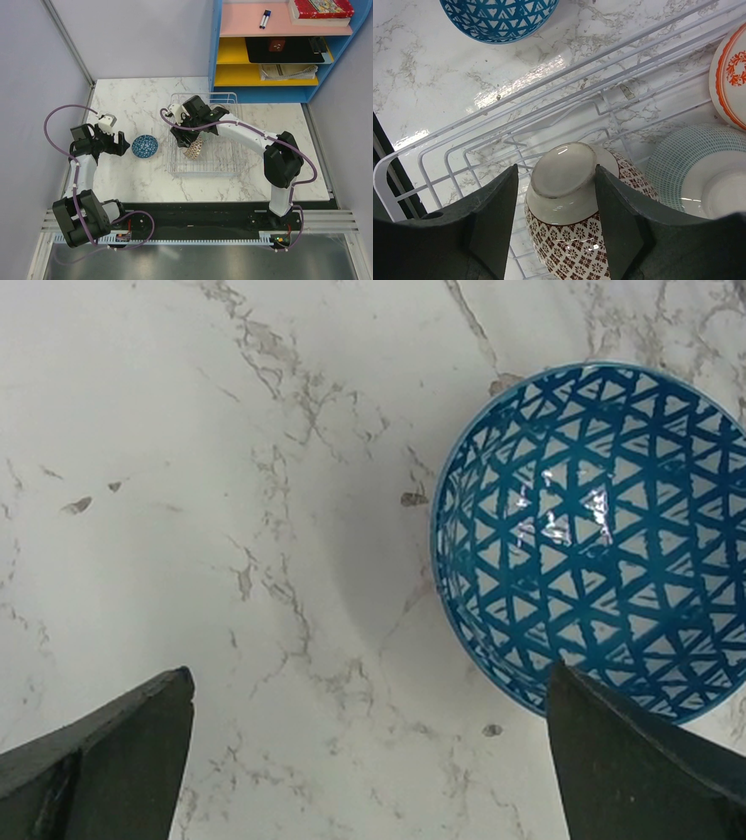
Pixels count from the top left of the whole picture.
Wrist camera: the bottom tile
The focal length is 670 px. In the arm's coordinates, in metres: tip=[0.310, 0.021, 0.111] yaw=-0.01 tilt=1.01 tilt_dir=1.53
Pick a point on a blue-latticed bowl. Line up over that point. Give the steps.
Blue-latticed bowl: at (611, 539)
Where the gripper would land: (356, 685)
Offset right in the image ≈ 0.097 m
Offset up in the image ≈ 0.055 m
Image right, in the arm's axes = (cos(yaw), sin(yaw)) = (cos(-0.01), sin(-0.01)) = (1.000, -0.010)
Image up, in the arm's axes = (-sin(yaw), cos(yaw)) = (0.010, 1.000)
Move = offset right × image right + offset up × image up = 0.097 × (1.000, -0.010) + 0.055 × (0.010, 1.000) = (0.098, 0.054) m
Goal = tip + move = (0.310, 0.021) + (0.098, 0.054) = (0.408, 0.075) m
Length of the move = √(0.098² + 0.054²) = 0.112 m
Already lined up (within 0.02 m)? 0.112 ≥ 0.02, so no
